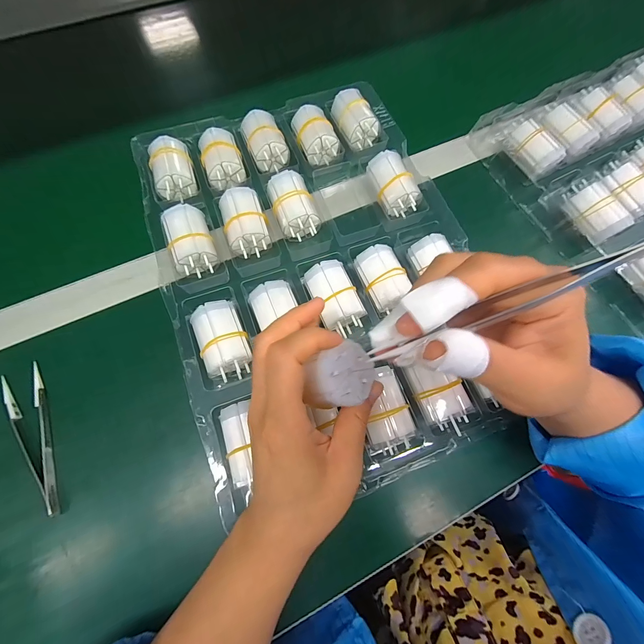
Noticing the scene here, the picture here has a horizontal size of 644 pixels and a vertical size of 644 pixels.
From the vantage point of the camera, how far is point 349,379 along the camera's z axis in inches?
7.13

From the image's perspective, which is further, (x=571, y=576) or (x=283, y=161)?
(x=283, y=161)

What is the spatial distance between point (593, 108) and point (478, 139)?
0.443 feet

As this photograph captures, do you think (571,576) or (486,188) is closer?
(571,576)

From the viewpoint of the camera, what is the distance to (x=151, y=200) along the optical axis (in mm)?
318

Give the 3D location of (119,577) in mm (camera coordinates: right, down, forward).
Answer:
(-252, 319, 392)

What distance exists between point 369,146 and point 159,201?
0.24 metres

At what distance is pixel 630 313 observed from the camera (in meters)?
0.31

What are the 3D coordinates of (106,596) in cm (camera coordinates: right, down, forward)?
(-25.4, 32.3, 37.0)

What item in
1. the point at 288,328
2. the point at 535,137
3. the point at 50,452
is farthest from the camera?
the point at 535,137

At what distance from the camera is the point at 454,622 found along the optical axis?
0.663ft

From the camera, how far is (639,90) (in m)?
0.37

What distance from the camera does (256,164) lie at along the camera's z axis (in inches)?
13.48

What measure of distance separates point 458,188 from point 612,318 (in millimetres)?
219

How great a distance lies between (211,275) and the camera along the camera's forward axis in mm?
304

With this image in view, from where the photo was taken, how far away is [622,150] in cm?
36.6

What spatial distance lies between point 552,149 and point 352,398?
0.36 metres

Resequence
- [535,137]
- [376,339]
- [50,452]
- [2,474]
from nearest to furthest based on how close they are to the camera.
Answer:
[376,339] → [50,452] → [2,474] → [535,137]

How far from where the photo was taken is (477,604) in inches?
8.39

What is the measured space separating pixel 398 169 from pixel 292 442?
0.28 m

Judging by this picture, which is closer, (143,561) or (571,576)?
(571,576)

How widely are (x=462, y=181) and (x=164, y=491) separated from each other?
61.2 cm

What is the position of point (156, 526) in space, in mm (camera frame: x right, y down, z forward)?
(-242, 299, 460)
